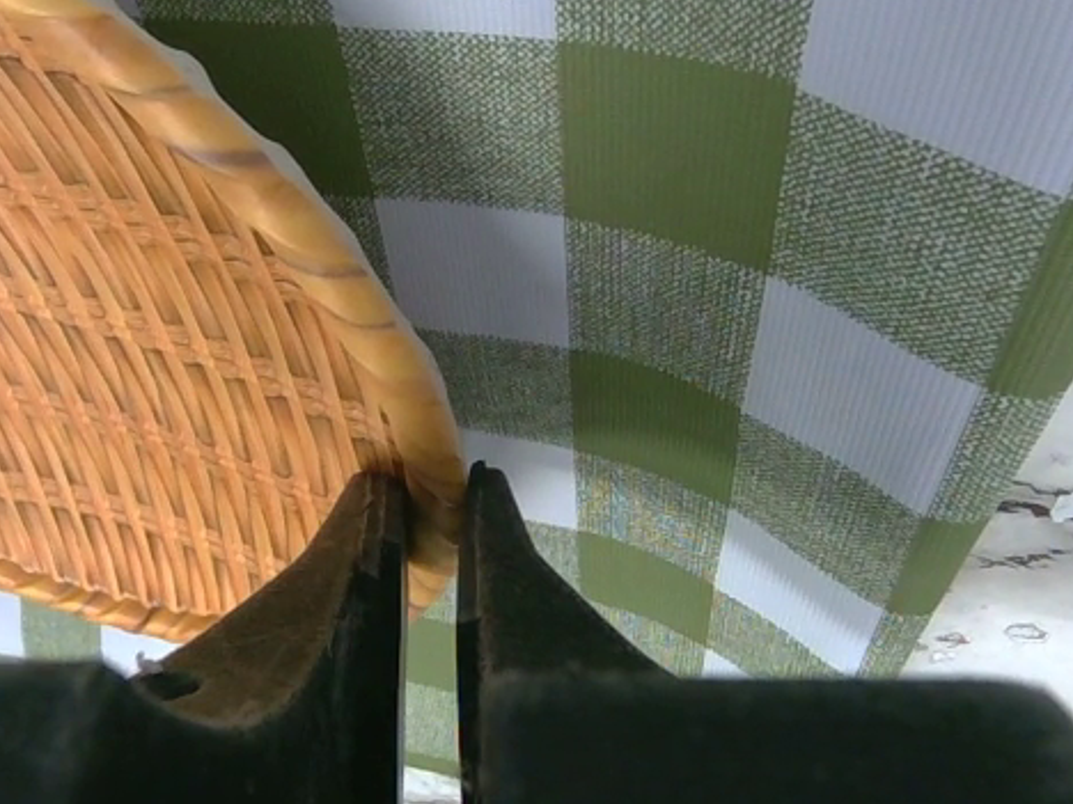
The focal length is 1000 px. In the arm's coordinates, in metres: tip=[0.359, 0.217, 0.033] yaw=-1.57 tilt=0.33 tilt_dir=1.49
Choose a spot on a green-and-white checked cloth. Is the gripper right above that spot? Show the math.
Green-and-white checked cloth: at (743, 85)
Spot straight below the gripper: (465, 413)
Error right in the image ≈ 0.031 m
Error up in the image ≈ 0.070 m
Image right, in the arm's axes = (cos(yaw), sin(yaw)) = (cos(-1.57), sin(-1.57)) = (0.001, -1.000)
Image up, in the arm's axes = (-sin(yaw), cos(yaw)) = (1.000, 0.001)
Move = error right * image right + error up * image up = 0.031 * (0.001, -1.000) + 0.070 * (1.000, 0.001) = (0.070, -0.031) m
Goal = tip + move = (0.359, 0.217) + (0.070, -0.031) = (0.429, 0.186) m
Length of the move = sqrt(0.070^2 + (-0.031)^2) = 0.077 m
Lined up (within 0.02 m)? 0.077 >= 0.02, so no
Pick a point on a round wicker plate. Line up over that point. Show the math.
Round wicker plate: at (67, 356)
Spot straight below the gripper: (465, 413)
Error right in the image ≈ -0.062 m
Error up in the image ≈ 0.007 m
Image right, in the arm's axes = (cos(yaw), sin(yaw)) = (cos(-1.57), sin(-1.57)) = (0.001, -1.000)
Image up, in the arm's axes = (-sin(yaw), cos(yaw)) = (1.000, 0.001)
Move = error right * image right + error up * image up = -0.062 * (0.001, -1.000) + 0.007 * (1.000, 0.001) = (0.007, 0.062) m
Goal = tip + move = (0.359, 0.217) + (0.007, 0.062) = (0.366, 0.279) m
Length of the move = sqrt(0.007^2 + 0.062^2) = 0.062 m
Already lined up (within 0.02 m)? 0.062 >= 0.02, so no
